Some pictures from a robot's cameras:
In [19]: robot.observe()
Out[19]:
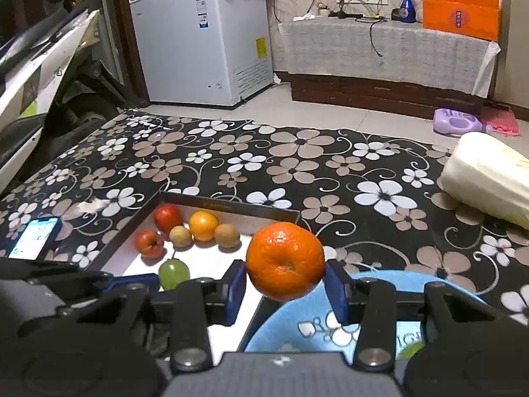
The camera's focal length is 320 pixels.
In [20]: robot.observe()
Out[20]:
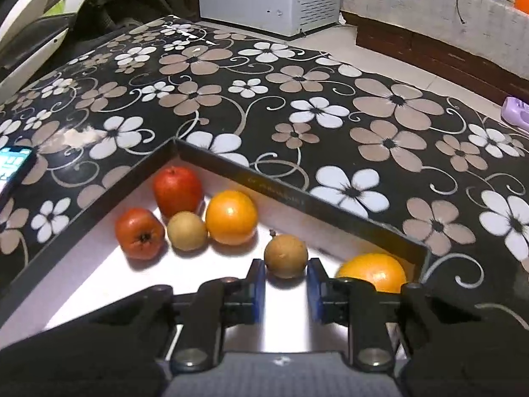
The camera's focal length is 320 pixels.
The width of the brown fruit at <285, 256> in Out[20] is 2 centimeters.
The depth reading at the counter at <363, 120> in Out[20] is 29 centimeters.
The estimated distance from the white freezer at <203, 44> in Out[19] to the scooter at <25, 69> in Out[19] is 113 centimeters.
